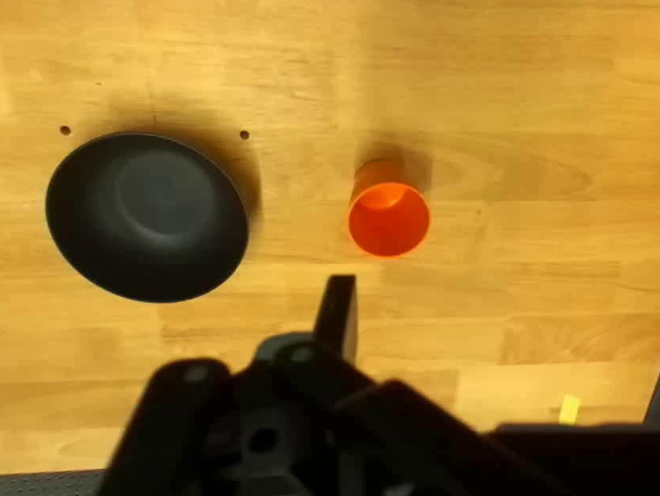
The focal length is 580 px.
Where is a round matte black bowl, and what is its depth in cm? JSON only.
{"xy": [146, 218], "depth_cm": 58.5}
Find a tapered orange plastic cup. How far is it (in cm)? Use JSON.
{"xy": [389, 215], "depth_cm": 59.7}
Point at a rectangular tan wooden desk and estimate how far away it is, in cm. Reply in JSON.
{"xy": [573, 104], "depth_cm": 58.7}
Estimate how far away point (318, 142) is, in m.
0.57
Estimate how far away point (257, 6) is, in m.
0.51
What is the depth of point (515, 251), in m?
0.66
